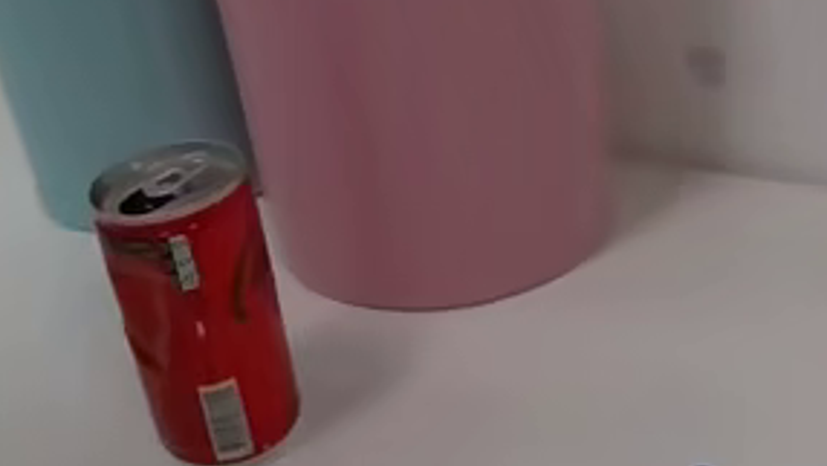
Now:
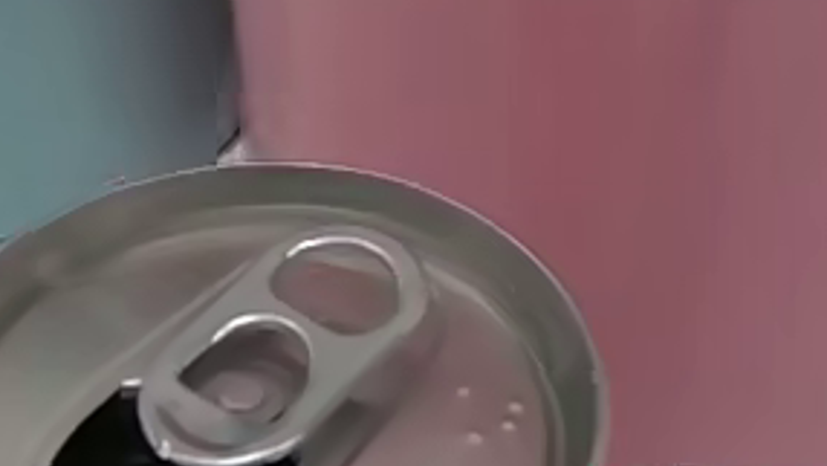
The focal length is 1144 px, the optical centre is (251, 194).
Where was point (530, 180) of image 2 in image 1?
[332, 167]
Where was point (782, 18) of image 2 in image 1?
[394, 101]
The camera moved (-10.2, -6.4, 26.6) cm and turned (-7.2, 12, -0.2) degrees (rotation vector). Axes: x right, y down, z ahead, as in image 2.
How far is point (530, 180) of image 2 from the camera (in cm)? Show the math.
In image 1: (332, 167)
Lens distortion: small
Corrected for the turn = (332, 167) rotated by (7.2, -12, 0.2) degrees = (91, 21)
Parallax in x = 91 − 530 = -439 px
Pixels from centre = 91 − 251 = -160 px
Depth = (focal length × move right − pixels from centre × move ahead) ÷ parallax = (1144 × (-10.2) − (-160) × 26.6) ÷ (-439) = (-11668.8 − (-4256)) ÷ (-439) = -7412.8 ÷ (-439) = 16.9 cm
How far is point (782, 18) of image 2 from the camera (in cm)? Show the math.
In image 1: (394, 101)
Lens distortion: small
Corrected for the turn = (394, 101) rotated by (7.2, -12, 0.2) degrees = (154, -46)
Parallax in x = 154 − 782 = -628 px
Pixels from centre = 154 − 251 = -97 px
Depth = (focal length × move right − pixels from centre × move ahead) ÷ parallax = (1144 × (-10.2) − (-97) × 26.6) ÷ (-628) = (-11668.8 − (-2580.2)) ÷ (-628) = -9088.6 ÷ (-628) = 14.5 cm
